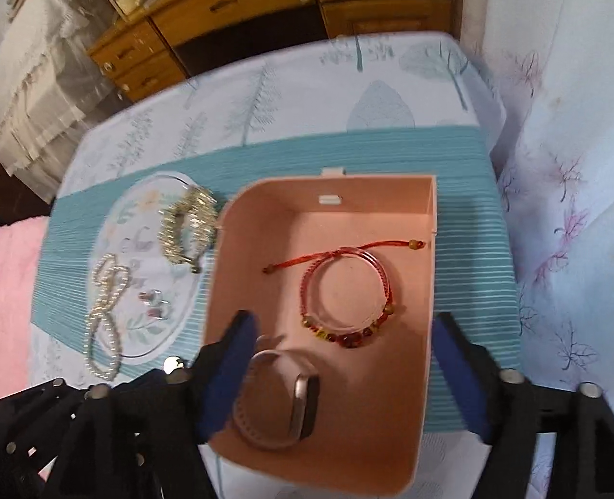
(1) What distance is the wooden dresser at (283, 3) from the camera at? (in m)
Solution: 0.570 m
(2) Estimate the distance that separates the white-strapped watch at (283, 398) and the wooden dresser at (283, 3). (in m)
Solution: 0.832 m
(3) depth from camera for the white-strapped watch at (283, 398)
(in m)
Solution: 0.182 m
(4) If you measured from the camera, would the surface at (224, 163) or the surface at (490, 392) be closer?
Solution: the surface at (490, 392)
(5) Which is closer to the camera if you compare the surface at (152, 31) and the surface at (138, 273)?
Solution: the surface at (138, 273)
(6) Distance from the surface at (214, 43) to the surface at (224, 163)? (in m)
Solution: 0.720 m
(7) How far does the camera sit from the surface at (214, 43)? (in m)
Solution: 0.708 m
